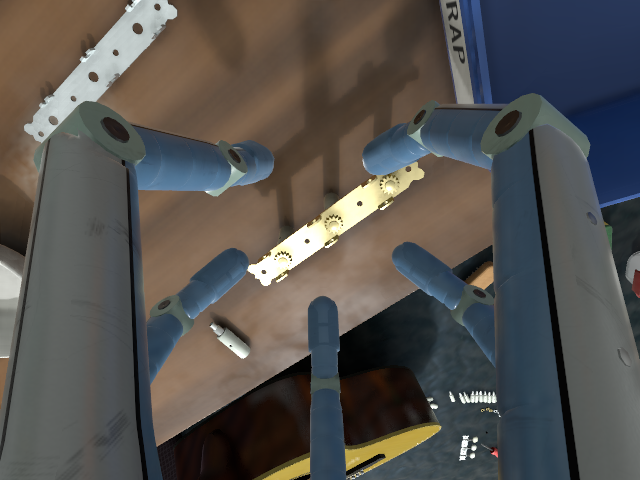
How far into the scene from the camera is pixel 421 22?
0.190 m

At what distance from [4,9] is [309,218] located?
182 mm

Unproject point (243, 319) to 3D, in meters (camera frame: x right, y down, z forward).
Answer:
(-0.054, 0.056, 0.275)

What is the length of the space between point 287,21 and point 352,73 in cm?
4.0

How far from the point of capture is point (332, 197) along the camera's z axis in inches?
8.77

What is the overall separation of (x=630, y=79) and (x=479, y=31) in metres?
0.111

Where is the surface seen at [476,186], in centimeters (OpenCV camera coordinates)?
(9.3, -3.2, 23.0)

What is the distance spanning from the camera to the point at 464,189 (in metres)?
0.231

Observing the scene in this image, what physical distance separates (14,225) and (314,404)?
21.5 cm

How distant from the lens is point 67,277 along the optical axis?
0.049m

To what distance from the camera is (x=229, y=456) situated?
580 millimetres

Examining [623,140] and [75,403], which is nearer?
[75,403]

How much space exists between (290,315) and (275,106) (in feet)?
0.464

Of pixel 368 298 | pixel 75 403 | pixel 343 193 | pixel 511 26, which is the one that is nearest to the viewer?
pixel 75 403

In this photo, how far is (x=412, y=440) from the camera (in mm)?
798

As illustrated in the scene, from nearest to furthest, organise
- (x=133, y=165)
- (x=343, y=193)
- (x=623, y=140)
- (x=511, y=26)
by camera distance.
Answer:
1. (x=133, y=165)
2. (x=623, y=140)
3. (x=511, y=26)
4. (x=343, y=193)

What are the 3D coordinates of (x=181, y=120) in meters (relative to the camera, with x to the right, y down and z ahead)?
(-0.075, -0.065, 0.210)

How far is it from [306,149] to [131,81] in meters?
0.097

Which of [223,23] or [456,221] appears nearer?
[223,23]

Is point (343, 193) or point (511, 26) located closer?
point (511, 26)

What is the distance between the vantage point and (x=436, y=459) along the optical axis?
43.46 inches

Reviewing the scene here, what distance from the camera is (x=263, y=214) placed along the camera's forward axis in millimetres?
237

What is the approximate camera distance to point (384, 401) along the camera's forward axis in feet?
2.315
